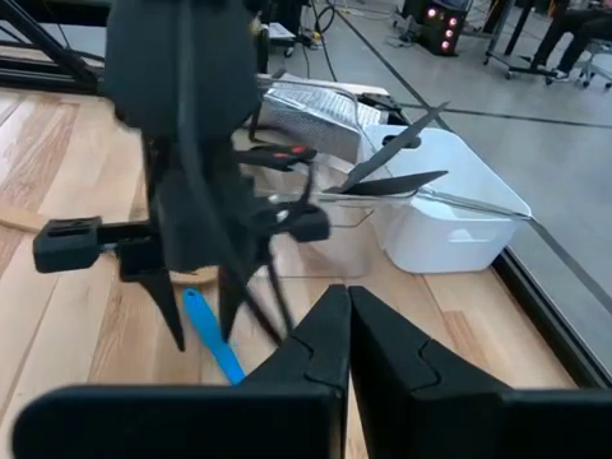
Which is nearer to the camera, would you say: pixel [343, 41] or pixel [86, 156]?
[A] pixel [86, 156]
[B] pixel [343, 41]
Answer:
A
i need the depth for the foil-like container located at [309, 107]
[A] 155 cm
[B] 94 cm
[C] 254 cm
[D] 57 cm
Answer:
D
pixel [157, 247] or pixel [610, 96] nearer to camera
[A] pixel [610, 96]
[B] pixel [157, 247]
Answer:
B
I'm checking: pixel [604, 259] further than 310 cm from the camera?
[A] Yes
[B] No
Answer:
B
